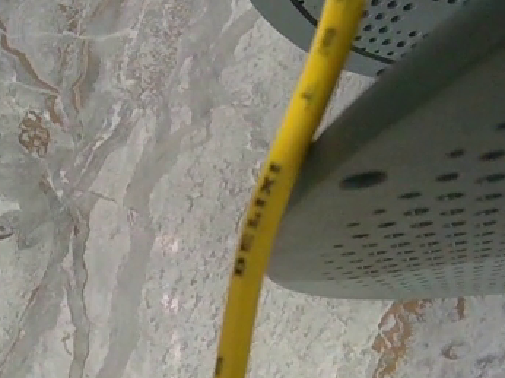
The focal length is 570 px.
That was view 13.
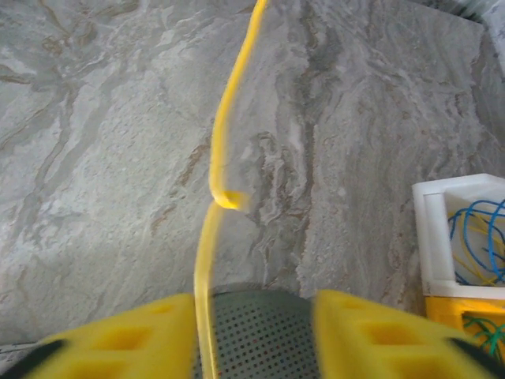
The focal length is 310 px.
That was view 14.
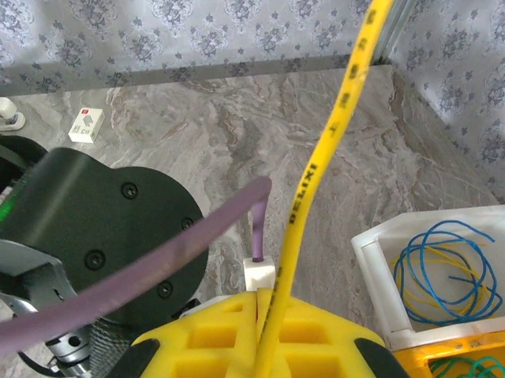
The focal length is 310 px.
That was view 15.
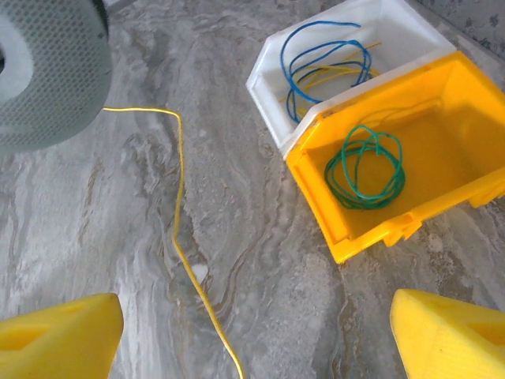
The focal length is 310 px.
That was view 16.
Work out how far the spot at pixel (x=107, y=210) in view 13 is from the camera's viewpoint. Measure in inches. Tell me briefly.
9.2 inches.
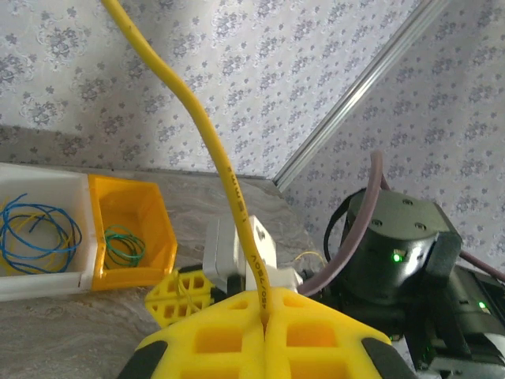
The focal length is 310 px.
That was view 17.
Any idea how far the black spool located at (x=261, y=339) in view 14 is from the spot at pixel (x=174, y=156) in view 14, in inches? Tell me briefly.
Straight line: 7.2 inches.
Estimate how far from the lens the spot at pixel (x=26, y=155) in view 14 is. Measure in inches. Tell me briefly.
10.3 inches or so.
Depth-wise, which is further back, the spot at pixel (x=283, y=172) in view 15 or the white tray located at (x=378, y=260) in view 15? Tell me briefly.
Probably the spot at pixel (x=283, y=172) in view 15.
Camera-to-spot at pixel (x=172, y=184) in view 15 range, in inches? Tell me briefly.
4.9 inches or so.
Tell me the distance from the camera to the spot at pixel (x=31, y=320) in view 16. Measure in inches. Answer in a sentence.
The camera is 2.9 inches from the spot at pixel (x=31, y=320) in view 16.
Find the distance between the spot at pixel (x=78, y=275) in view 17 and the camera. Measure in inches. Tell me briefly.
Maybe 16.3 inches.
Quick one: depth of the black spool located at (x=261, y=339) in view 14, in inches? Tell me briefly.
8.1 inches, roughly.
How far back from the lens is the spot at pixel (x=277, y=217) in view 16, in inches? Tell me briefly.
About 13.1 inches.
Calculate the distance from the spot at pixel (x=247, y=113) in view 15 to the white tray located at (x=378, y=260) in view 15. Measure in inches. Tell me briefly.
Approximately 11.9 inches.
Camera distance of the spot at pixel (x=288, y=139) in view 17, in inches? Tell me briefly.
About 37.3 inches.
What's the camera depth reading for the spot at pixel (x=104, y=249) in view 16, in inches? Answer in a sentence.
The camera is 14.4 inches from the spot at pixel (x=104, y=249) in view 16.
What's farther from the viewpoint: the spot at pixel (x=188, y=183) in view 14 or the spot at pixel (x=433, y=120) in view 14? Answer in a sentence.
That's the spot at pixel (x=433, y=120) in view 14.
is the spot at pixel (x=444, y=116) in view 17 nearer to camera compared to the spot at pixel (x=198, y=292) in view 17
Nope
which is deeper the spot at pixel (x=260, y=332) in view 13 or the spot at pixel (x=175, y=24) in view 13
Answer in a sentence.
The spot at pixel (x=175, y=24) in view 13 is further.
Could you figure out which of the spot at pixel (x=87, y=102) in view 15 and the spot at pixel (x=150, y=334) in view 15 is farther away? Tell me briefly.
Probably the spot at pixel (x=87, y=102) in view 15.
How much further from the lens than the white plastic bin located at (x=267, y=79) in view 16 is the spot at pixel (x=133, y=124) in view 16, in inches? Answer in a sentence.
It's 2.9 inches farther away.
